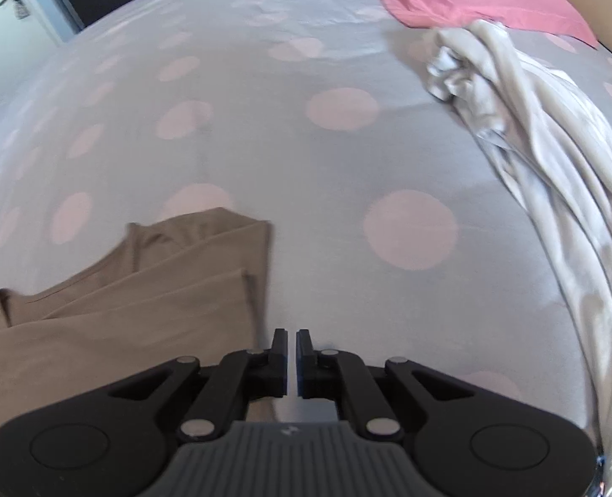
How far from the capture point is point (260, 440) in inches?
2.03

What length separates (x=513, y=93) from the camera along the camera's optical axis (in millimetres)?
191

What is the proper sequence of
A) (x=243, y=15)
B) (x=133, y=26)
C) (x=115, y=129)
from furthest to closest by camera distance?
(x=133, y=26) → (x=243, y=15) → (x=115, y=129)

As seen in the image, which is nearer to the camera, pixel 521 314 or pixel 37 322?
pixel 521 314

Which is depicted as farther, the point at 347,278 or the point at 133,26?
the point at 133,26

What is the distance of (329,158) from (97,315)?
0.805ft

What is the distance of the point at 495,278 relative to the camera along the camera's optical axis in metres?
0.202

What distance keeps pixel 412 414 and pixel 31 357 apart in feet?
1.132

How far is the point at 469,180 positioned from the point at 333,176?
0.117 metres

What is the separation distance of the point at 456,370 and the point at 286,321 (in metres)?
0.120

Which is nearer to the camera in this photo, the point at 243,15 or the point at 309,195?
the point at 309,195

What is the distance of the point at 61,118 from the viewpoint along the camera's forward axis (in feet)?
1.395

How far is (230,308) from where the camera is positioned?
21.6 cm

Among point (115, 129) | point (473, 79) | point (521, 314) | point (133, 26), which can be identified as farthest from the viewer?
point (133, 26)

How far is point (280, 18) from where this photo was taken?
0.431 metres

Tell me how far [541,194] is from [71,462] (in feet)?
1.004

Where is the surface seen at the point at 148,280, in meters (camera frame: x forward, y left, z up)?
(0.235, 0.128, -0.025)

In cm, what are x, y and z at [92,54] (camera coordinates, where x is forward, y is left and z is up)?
(57.7, 55.5, 52.8)

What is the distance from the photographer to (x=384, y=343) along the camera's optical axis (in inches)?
7.67

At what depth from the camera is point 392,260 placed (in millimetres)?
219

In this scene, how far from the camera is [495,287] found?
0.200 m

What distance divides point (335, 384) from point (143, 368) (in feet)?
0.592

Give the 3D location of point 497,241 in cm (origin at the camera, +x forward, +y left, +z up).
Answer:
(21.4, -14.9, 0.7)
